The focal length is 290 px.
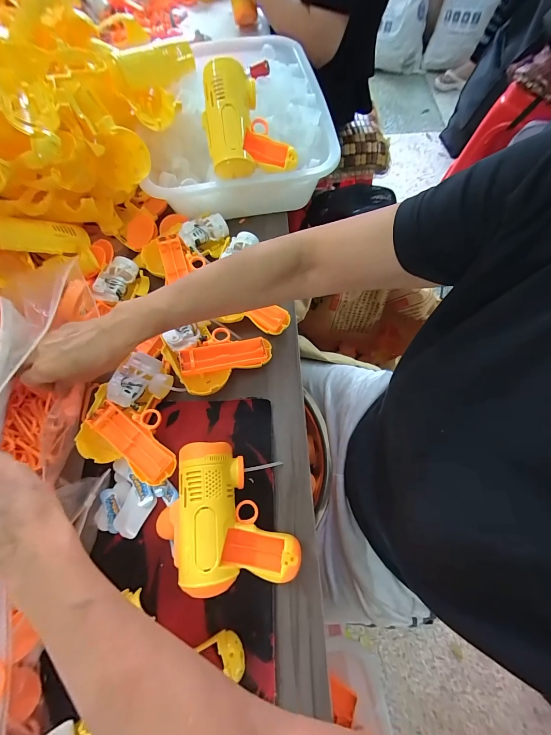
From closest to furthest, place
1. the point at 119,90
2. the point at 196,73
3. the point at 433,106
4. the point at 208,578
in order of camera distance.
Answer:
the point at 208,578 → the point at 119,90 → the point at 196,73 → the point at 433,106

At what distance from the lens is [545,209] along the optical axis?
0.17 meters

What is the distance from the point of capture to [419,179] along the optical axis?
1450mm

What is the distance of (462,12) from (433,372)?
96.88 inches

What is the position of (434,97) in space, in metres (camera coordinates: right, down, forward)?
(0.881, -1.493, 1.626)

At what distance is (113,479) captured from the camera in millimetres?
351

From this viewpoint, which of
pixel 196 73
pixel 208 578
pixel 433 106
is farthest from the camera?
pixel 433 106

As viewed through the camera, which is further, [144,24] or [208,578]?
[144,24]

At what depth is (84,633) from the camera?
178 mm

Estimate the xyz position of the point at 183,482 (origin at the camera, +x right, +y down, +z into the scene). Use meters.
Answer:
(-0.096, 0.120, 0.306)

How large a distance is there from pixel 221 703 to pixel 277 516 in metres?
0.17

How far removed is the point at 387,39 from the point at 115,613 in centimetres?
240.2

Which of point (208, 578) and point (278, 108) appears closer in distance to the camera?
point (208, 578)

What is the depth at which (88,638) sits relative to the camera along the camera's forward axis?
17.6cm

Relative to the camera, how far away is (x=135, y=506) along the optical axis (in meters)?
0.34

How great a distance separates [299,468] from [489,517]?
0.21 metres

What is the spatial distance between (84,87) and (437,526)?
0.65m

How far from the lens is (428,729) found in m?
0.76

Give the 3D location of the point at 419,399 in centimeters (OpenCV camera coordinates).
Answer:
(12.5, 2.8, 25.5)

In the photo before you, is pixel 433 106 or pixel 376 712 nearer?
pixel 376 712

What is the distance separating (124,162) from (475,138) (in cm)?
135.7

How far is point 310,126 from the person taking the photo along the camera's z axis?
0.45 m

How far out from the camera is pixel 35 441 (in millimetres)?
353
